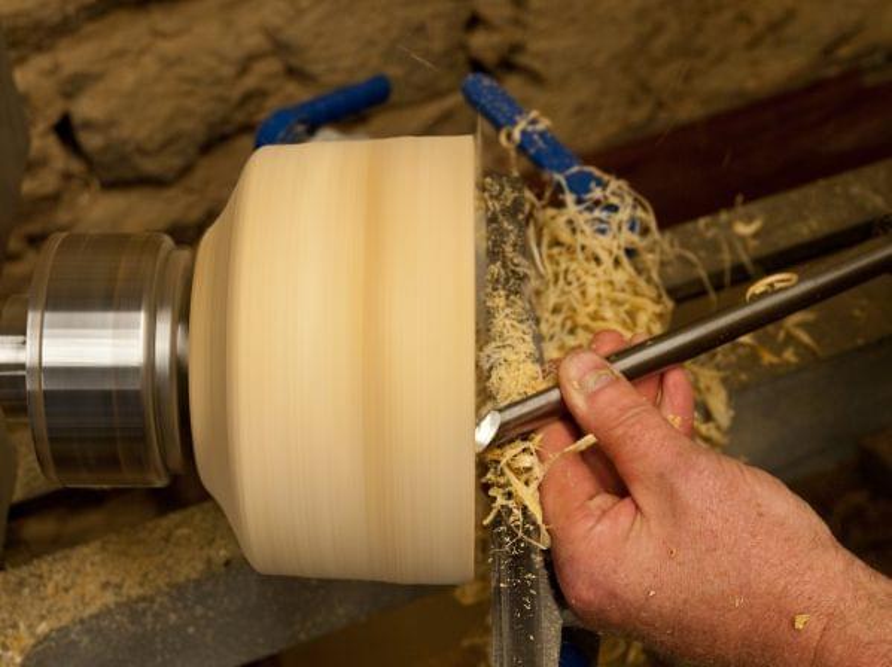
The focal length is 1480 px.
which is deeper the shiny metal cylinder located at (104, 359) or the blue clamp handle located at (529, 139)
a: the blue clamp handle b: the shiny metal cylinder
a
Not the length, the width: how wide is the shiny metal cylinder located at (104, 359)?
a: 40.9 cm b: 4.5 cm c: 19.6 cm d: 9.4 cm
d
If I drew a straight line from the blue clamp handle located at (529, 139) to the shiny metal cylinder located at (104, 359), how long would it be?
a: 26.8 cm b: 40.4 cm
a
